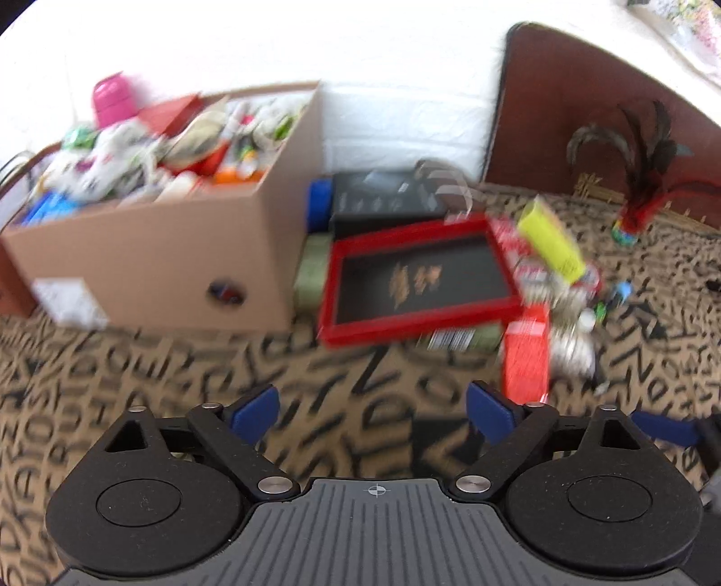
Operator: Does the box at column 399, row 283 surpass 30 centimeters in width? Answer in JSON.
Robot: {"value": false}
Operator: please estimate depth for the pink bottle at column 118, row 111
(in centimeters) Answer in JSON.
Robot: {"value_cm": 28.7}
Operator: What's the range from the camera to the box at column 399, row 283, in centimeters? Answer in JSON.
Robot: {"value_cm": 25.7}
